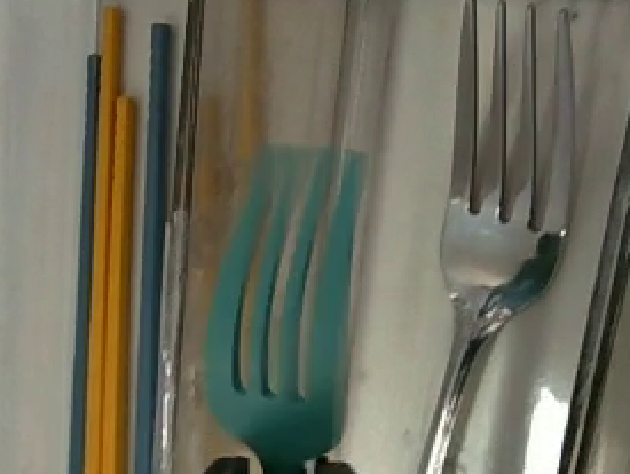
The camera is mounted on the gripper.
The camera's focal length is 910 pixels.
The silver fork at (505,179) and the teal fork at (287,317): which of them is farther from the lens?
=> silver fork
